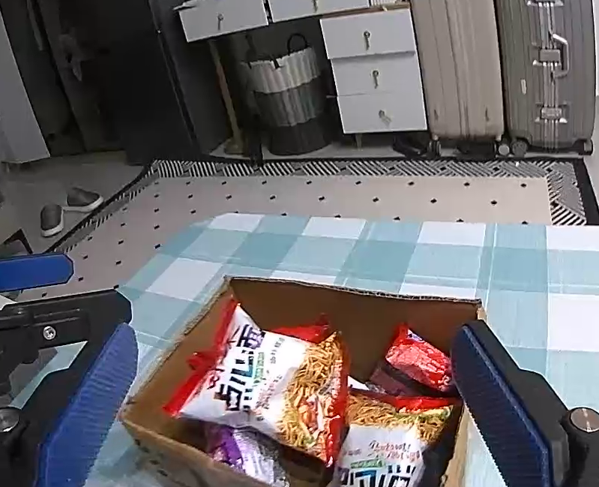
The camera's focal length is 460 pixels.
As for the spot at column 492, row 368 and the spot at column 147, row 333, the farther away is the spot at column 147, row 333.
The camera is separated from the spot at column 136, row 458 by 0.367 m.
From the camera, the spot at column 58, row 61 is more distant than the spot at column 564, row 353 by 2.127 m.
